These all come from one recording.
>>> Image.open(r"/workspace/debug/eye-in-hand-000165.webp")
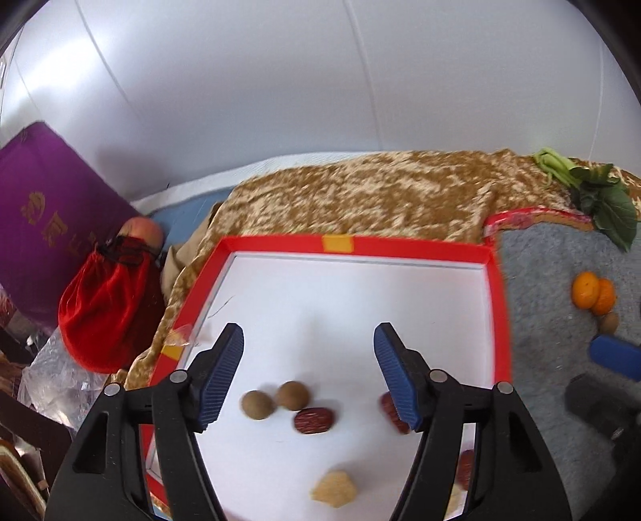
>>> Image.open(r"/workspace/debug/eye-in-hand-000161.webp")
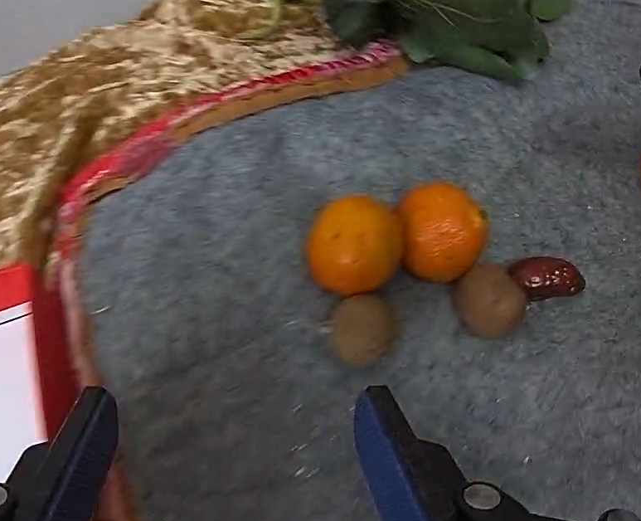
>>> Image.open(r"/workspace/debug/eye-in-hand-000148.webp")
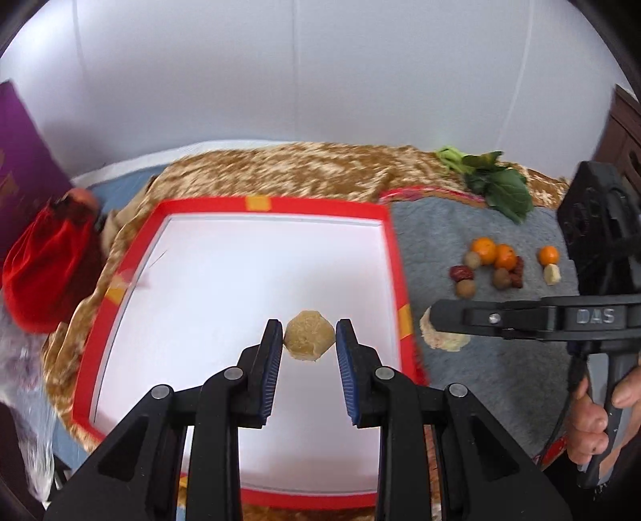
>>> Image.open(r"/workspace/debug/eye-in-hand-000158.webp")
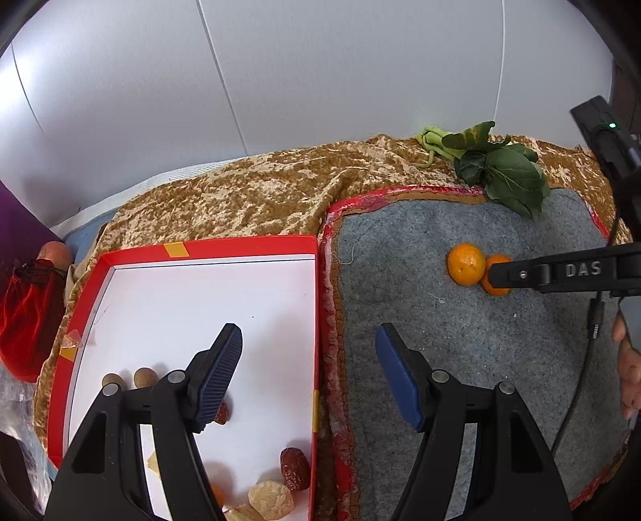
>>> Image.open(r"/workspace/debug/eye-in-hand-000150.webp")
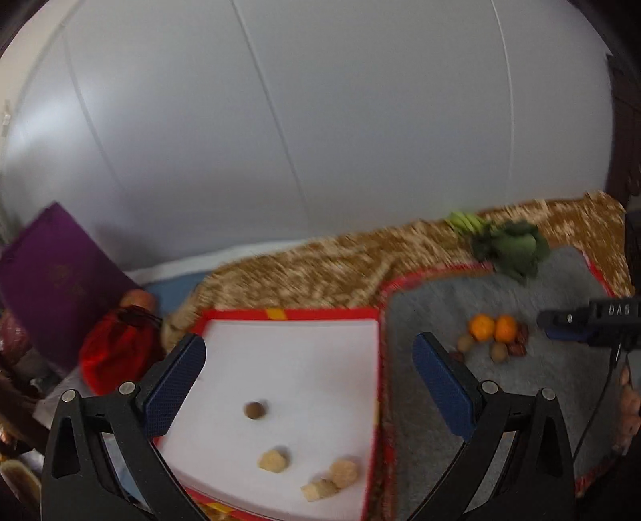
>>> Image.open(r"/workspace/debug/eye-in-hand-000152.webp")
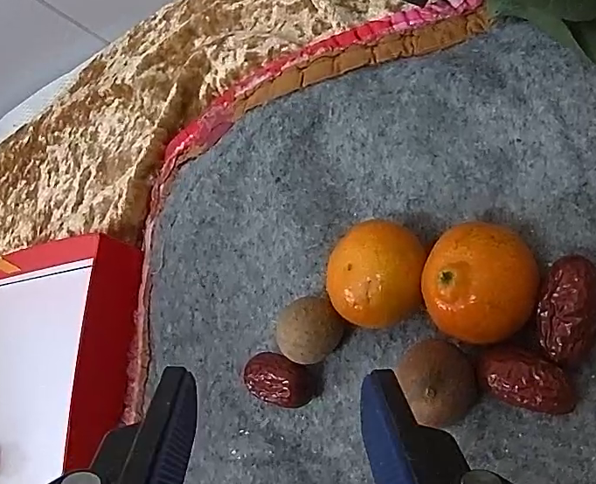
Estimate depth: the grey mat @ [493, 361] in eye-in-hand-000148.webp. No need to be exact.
The grey mat @ [493, 361] in eye-in-hand-000148.webp is at a depth of 173 millimeters.
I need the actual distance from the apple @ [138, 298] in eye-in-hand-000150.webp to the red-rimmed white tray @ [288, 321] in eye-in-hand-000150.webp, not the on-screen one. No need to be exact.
A string stretched from the apple @ [138, 298] in eye-in-hand-000150.webp to the red-rimmed white tray @ [288, 321] in eye-in-hand-000150.webp would measure 315 millimeters.
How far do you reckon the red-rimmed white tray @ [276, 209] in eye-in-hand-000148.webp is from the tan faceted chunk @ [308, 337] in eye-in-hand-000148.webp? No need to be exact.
As the crow flies, the red-rimmed white tray @ [276, 209] in eye-in-hand-000148.webp to the tan faceted chunk @ [308, 337] in eye-in-hand-000148.webp is 176 millimeters.
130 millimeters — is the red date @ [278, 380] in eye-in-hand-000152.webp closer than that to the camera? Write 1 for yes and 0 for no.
0
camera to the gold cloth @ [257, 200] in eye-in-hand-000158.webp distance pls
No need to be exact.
Relative to the camera, the gold cloth @ [257, 200] in eye-in-hand-000158.webp sits at a depth of 259 millimeters.
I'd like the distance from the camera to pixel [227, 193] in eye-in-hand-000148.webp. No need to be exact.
The z-distance from the camera to pixel [227, 193] in eye-in-hand-000148.webp is 294 millimeters.
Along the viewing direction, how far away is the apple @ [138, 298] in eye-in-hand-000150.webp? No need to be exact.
From the look of it, the apple @ [138, 298] in eye-in-hand-000150.webp is 399 millimeters from the camera.
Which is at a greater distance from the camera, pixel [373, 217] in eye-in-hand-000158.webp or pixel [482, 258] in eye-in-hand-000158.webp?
From the camera's viewpoint, the farther of pixel [373, 217] in eye-in-hand-000158.webp and pixel [482, 258] in eye-in-hand-000158.webp is pixel [373, 217] in eye-in-hand-000158.webp.
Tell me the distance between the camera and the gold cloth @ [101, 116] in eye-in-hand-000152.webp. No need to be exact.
The gold cloth @ [101, 116] in eye-in-hand-000152.webp appears at a camera distance of 336 millimeters.
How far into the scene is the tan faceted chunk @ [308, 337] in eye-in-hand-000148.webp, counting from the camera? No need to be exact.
In camera coordinates, the tan faceted chunk @ [308, 337] in eye-in-hand-000148.webp has a depth of 116 millimeters.
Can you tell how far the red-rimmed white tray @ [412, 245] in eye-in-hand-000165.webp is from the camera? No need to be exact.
The distance from the camera to the red-rimmed white tray @ [412, 245] in eye-in-hand-000165.webp is 188 millimeters.
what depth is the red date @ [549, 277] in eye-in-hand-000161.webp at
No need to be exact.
Relative to the camera, the red date @ [549, 277] in eye-in-hand-000161.webp sits at a depth of 179 millimeters.
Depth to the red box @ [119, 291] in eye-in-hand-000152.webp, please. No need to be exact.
The distance from the camera to the red box @ [119, 291] in eye-in-hand-000152.webp is 246 millimeters.
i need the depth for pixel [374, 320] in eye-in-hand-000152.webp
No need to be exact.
Pixel [374, 320] in eye-in-hand-000152.webp lies at roughly 164 millimeters from the camera.
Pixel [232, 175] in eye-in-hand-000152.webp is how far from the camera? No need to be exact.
From the look of it, pixel [232, 175] in eye-in-hand-000152.webp is 227 millimeters from the camera.
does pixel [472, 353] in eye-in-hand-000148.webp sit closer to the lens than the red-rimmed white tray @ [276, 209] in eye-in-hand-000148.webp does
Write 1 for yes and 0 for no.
1
